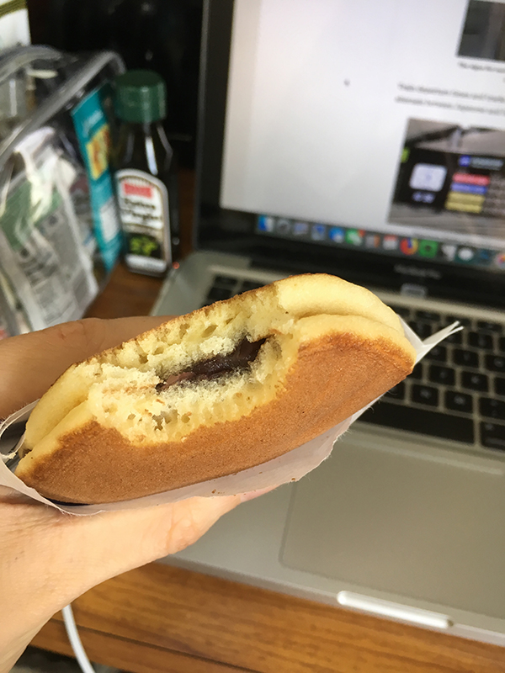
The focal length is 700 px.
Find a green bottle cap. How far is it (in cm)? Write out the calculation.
Position in the image: (140, 96)
Opposite edges: (119, 75), (162, 119)
Apparent span = √((162 − 119)² + (119 − 75)²) = 62 px
True span ≈ 2.8 cm
Distance from the camera = focal length × true span ÷ apparent span = 700 × 2.8 ÷ 62 = 31.6 cm
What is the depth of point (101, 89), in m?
0.358
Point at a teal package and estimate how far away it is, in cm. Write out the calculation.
Position in the image: (98, 172)
Opposite edges: (88, 95), (112, 267)
Apparent span = √((112 − 88)² + (267 − 95)²) = 174 px
True span ≈ 8.9 cm
Distance from the camera = focal length × true span ÷ apparent span = 700 × 8.9 ÷ 174 = 35.8 cm
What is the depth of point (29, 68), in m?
0.331
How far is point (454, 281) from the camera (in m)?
0.358
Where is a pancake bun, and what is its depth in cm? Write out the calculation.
Position in the image: (215, 392)
Opposite edges: (16, 473), (396, 321)
Apparent span = √((396 − 16)² + (473 − 321)²) = 409 px
True span ≈ 11.1 cm
Distance from the camera = focal length × true span ÷ apparent span = 700 × 11.1 ÷ 409 = 19.0 cm
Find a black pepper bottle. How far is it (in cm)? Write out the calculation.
Position in the image: (145, 174)
Opposite edges: (136, 70), (155, 275)
Apparent span = √((155 − 136)² + (275 − 70)²) = 206 px
True span ≈ 10.4 cm
Distance from the camera = focal length × true span ÷ apparent span = 700 × 10.4 ÷ 206 = 35.3 cm
